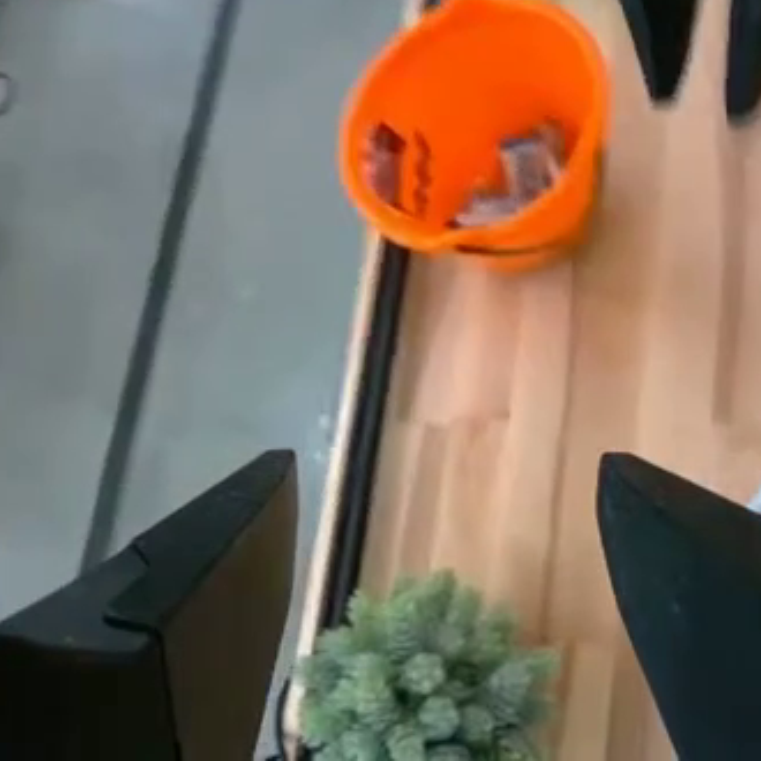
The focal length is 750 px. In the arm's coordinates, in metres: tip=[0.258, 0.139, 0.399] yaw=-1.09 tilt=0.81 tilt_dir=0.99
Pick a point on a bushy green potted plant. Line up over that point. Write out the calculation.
Bushy green potted plant: at (425, 681)
Where the gripper would land: (706, 580)
Offset right in the image ≈ -0.128 m
Offset up in the image ≈ -0.051 m
Image right, in the arm's axes = (cos(yaw), sin(yaw)) = (cos(-1.09), sin(-1.09)) = (0.462, -0.887)
Image up, in the arm's axes = (-sin(yaw), cos(yaw)) = (0.887, 0.462)
Move = offset right · image right + offset up · image up = -0.128 · (0.462, -0.887) + (-0.051) · (0.887, 0.462) = (-0.104, 0.090) m
Target = tip + move = (0.258, 0.139) + (-0.104, 0.090) = (0.154, 0.229) m
Distance to move = √((-0.104)² + 0.090²) = 0.138 m
Lined up already (within 0.02 m)? 0.138 ≥ 0.02, so no
